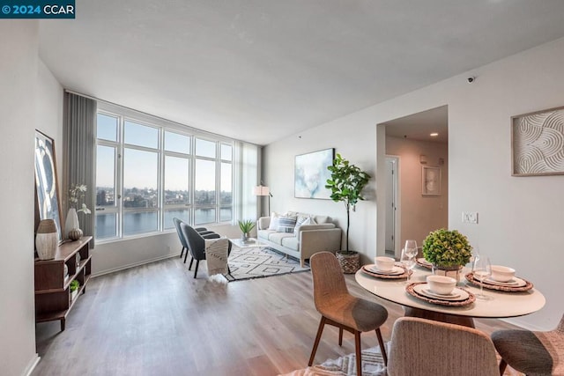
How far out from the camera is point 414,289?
62.4 inches

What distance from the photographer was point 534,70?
2.68 m

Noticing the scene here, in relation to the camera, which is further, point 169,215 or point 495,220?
point 169,215

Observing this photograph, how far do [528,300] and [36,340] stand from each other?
12.5 ft

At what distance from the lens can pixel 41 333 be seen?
2.64 meters

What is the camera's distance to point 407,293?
1.56 metres

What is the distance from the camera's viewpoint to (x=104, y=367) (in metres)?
2.11

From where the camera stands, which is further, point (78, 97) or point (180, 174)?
point (180, 174)

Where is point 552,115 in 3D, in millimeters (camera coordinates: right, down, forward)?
(2510, -669, 2545)

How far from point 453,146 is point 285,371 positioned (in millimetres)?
3106

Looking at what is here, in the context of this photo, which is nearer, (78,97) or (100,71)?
(100,71)

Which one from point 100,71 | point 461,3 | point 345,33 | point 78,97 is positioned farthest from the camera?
point 78,97

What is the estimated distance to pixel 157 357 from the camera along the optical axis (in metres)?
2.24

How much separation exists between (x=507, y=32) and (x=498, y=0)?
549 millimetres

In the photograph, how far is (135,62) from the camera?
326 cm

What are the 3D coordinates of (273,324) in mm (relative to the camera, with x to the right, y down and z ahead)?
(-86, 1406, 2828)

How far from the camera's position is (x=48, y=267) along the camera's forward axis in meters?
2.59

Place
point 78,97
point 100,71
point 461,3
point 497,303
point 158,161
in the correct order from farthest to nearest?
point 158,161 → point 78,97 → point 100,71 → point 461,3 → point 497,303

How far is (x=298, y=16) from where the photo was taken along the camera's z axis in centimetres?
230

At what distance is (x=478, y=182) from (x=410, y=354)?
9.10 feet

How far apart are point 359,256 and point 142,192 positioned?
4280 millimetres

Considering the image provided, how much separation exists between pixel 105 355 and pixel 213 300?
51.5 inches

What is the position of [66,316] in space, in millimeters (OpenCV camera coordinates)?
(-2238, 1336, 2854)
